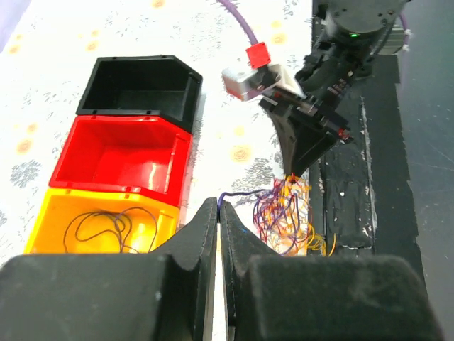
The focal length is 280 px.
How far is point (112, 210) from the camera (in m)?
0.411
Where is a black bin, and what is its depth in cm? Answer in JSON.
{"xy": [159, 85], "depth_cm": 51.4}
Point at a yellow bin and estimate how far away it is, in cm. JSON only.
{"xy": [73, 224], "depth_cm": 42.4}
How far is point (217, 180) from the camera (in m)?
0.441
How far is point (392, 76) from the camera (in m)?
0.475
